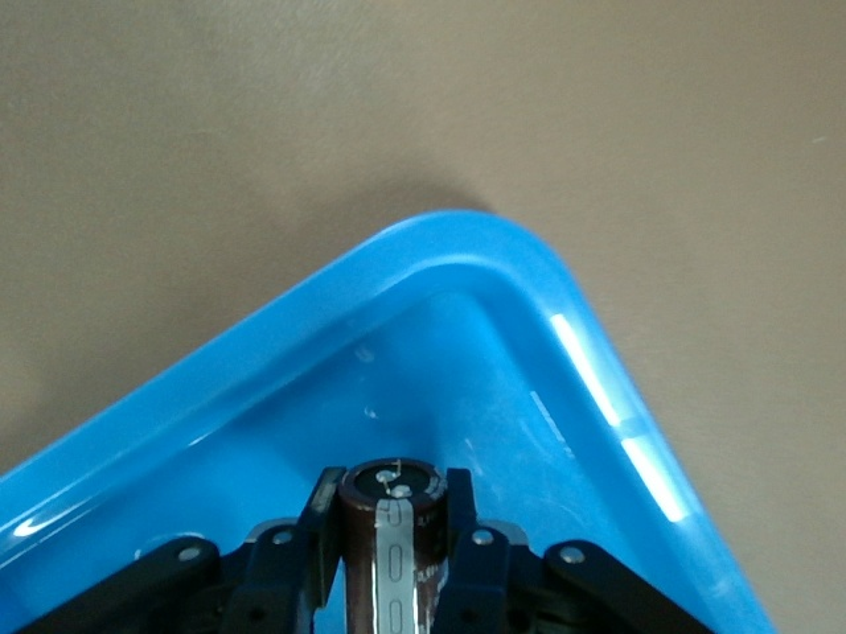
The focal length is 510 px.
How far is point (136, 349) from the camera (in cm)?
16.5
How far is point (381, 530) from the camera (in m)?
0.125
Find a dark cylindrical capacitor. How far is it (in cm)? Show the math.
Location: (391, 498)
Endpoints: (344, 546), (446, 546)
Apparent size = 446 - 344 = 102 px
Physical size: about 2.6 cm
Depth = focal length * physical size / apparent size = 510 * 2.6 / 102 = 13.0 cm
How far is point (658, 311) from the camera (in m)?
0.168
